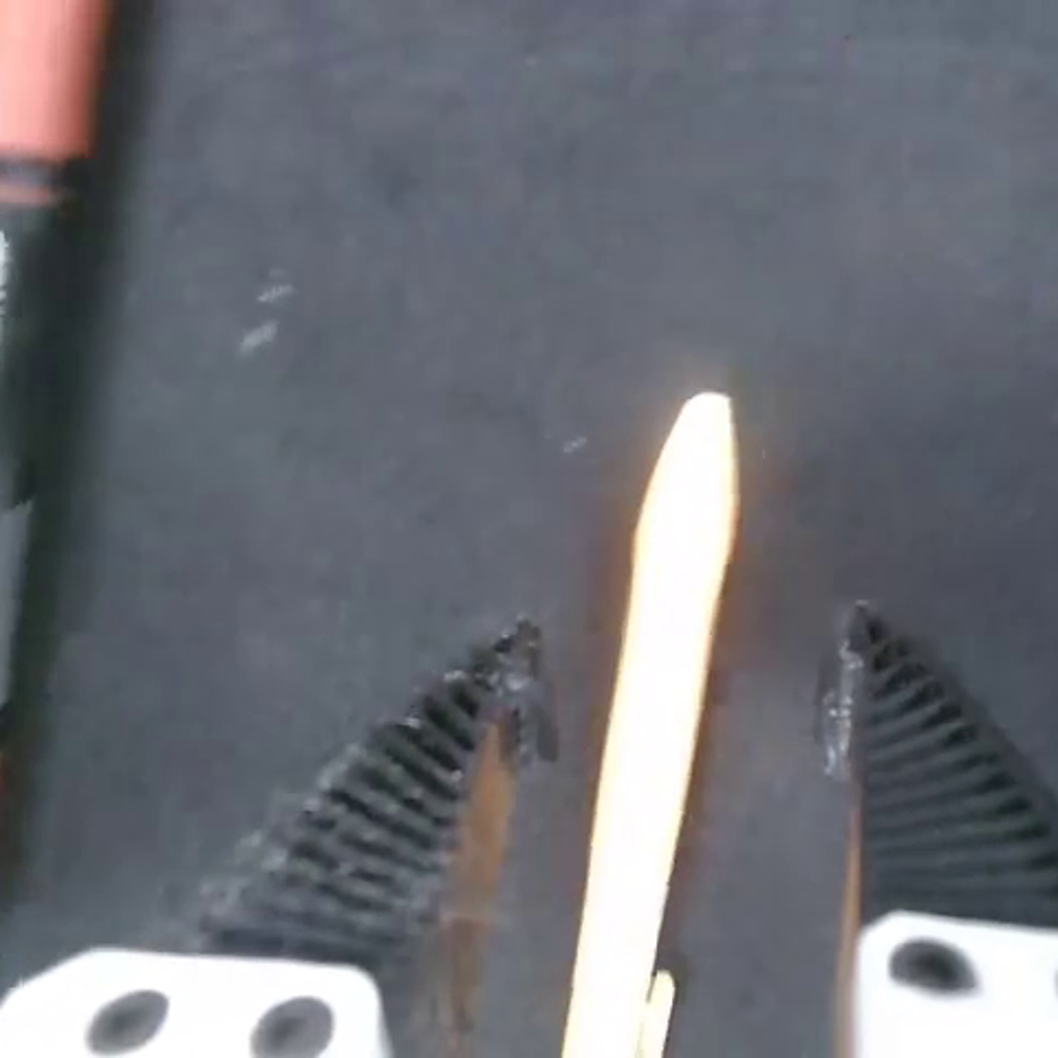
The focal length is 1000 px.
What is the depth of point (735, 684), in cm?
14.3
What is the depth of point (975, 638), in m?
0.141
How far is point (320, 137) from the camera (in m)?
0.119
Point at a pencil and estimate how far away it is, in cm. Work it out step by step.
Pixel: (653, 730)
Endpoints: (609, 720), (699, 732)
Apparent span = √((699 - 609)² + (732 - 720)²) = 91 px
Physical span ≈ 1.2 cm
Depth = focal length · physical span / apparent span = 1000 · 1.2 / 91 = 13.2 cm
